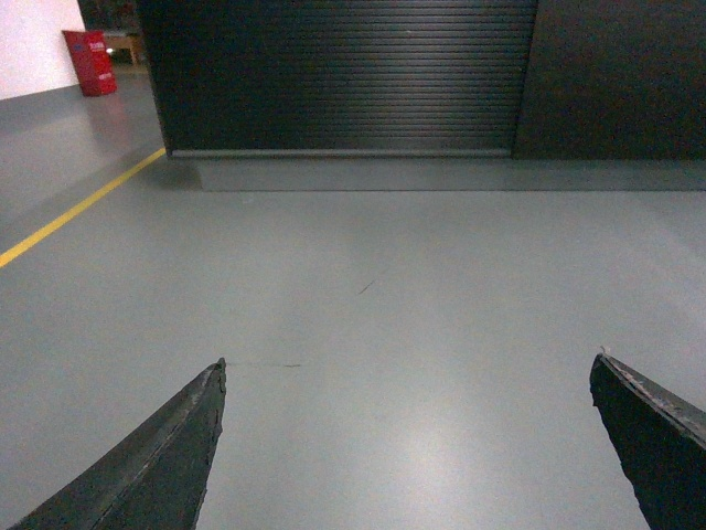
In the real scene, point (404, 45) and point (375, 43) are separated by 3.9 in, point to point.
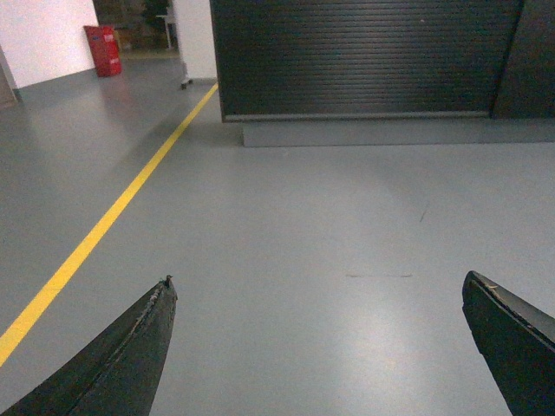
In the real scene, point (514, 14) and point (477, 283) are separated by 73.8 in, point to point.
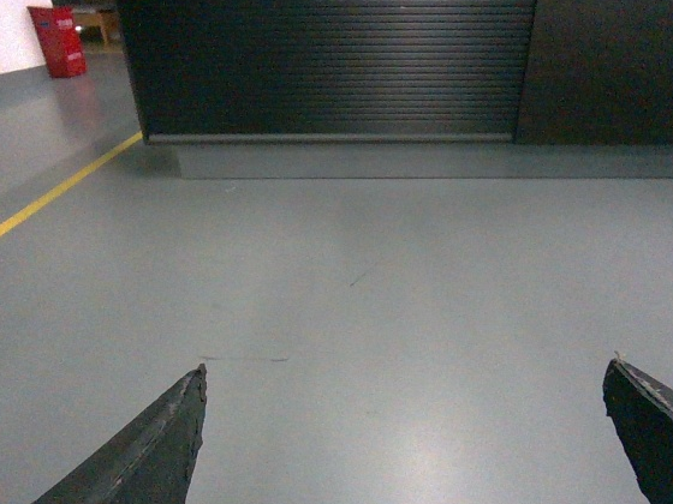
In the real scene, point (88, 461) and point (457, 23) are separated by 67.8 in, point to point.
